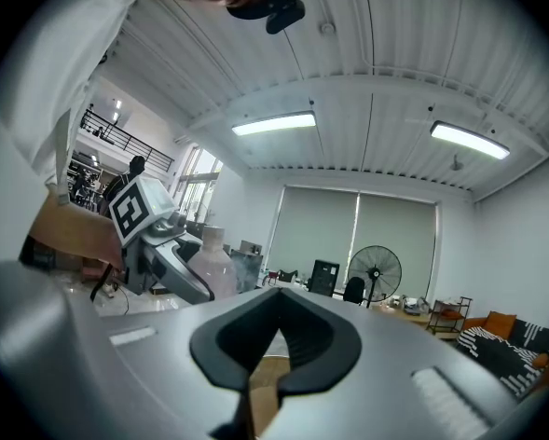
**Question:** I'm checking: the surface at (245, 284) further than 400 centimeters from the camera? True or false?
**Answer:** false

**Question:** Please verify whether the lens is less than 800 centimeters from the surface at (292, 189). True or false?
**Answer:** true

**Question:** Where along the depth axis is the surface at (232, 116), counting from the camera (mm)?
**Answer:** Maybe 1905 millimeters.

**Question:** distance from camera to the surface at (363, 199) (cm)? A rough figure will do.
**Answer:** It's about 263 centimeters away.

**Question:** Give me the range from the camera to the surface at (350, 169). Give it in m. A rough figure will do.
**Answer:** Its depth is about 2.56 meters.

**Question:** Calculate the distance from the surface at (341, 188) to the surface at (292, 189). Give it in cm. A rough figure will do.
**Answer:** Roughly 117 centimeters in a straight line.

